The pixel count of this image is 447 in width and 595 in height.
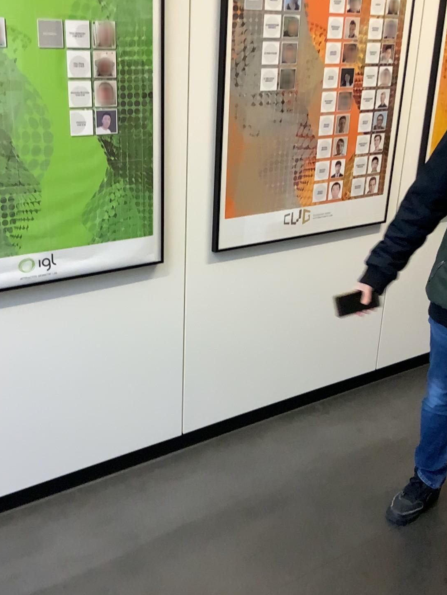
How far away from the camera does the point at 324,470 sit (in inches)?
104

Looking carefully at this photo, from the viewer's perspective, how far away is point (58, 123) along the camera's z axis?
196 cm

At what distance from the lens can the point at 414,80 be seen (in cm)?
277

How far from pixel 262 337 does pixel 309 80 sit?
105cm

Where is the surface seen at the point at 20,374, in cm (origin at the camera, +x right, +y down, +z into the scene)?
(-68, 26, 219)

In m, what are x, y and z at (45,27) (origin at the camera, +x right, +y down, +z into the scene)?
(-0.51, -0.77, 1.85)

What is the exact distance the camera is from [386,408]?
10.3ft

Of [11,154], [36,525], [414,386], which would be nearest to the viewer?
[11,154]

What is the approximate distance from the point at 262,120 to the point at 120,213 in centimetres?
64

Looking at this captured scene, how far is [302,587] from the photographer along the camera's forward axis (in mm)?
2085

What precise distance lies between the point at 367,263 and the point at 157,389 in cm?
94

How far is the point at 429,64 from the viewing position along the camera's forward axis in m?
2.81

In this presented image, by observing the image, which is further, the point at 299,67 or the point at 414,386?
the point at 414,386

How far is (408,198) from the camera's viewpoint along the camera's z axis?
211 cm

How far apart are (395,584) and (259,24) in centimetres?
189

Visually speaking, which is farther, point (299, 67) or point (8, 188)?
point (299, 67)

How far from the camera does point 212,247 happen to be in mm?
2477

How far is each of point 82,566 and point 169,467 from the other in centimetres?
58

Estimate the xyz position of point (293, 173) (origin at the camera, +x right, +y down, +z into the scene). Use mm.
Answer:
(271, -482, 2556)

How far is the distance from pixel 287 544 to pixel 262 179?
4.25ft

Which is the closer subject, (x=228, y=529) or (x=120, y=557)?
(x=120, y=557)

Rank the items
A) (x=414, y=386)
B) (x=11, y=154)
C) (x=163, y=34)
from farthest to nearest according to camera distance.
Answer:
1. (x=414, y=386)
2. (x=163, y=34)
3. (x=11, y=154)

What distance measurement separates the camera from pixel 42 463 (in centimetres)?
236
